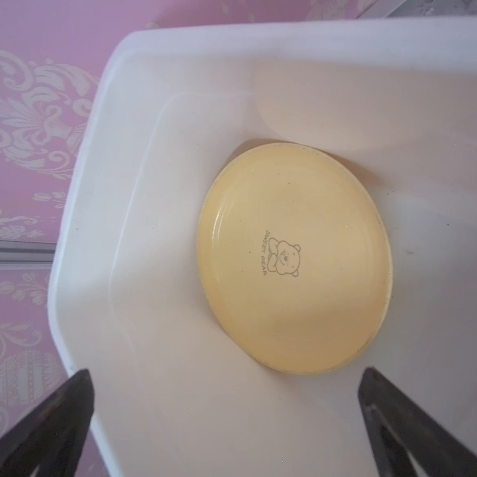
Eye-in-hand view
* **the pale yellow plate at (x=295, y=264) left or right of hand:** right
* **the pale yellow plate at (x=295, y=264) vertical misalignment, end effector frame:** 52mm down
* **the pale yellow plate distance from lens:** 252mm
